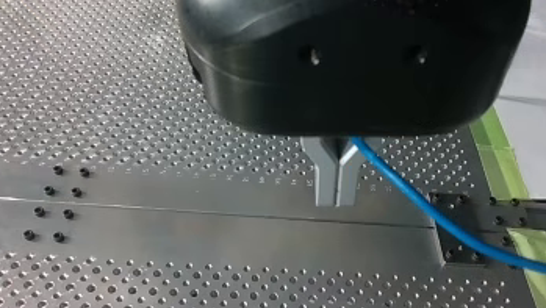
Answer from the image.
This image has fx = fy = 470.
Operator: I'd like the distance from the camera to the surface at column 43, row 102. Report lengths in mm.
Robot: around 653 mm
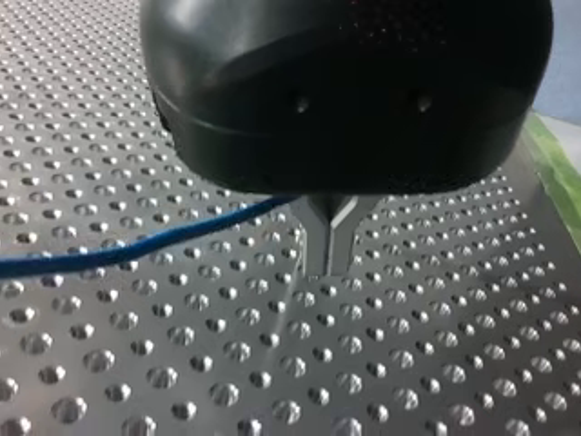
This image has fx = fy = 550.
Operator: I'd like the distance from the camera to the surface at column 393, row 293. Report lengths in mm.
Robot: around 244 mm
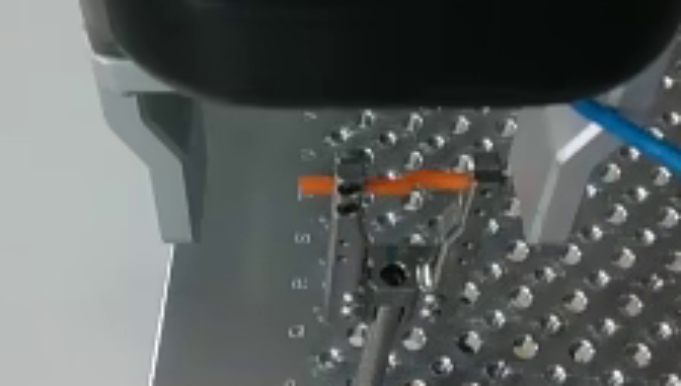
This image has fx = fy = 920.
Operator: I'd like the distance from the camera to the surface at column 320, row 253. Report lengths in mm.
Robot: around 356 mm
